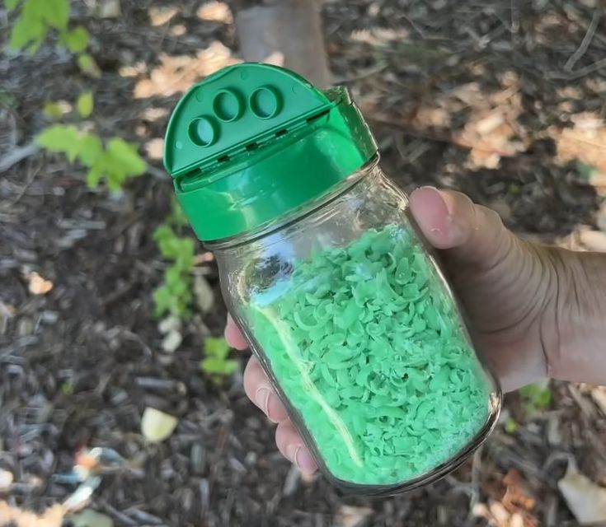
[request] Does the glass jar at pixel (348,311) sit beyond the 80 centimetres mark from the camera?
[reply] No.
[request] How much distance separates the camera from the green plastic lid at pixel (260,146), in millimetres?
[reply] That's 396 millimetres.
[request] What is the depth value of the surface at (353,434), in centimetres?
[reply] That's 43.3 centimetres.
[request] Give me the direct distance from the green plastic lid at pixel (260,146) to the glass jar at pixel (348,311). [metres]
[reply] Close to 0.067 metres.
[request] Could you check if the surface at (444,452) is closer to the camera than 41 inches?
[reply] Yes.
